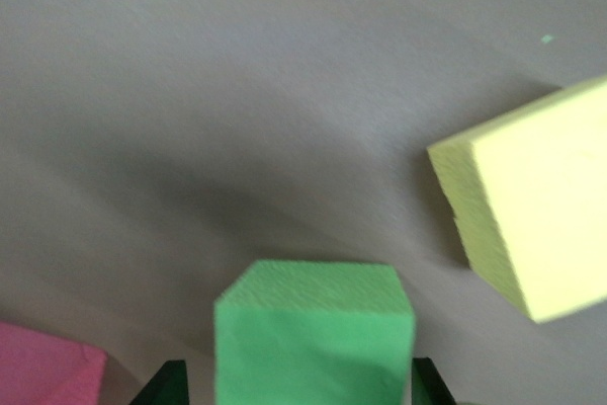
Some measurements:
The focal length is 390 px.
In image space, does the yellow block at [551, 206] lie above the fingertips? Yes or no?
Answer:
yes
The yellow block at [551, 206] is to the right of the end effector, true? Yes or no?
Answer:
yes
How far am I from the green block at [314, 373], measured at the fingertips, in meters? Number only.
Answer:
0.055
